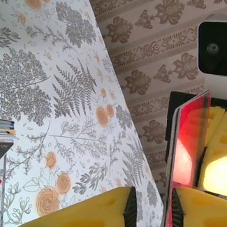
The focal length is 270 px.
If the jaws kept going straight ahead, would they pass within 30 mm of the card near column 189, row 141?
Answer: yes
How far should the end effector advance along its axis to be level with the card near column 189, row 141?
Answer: Something like 2.2 cm.
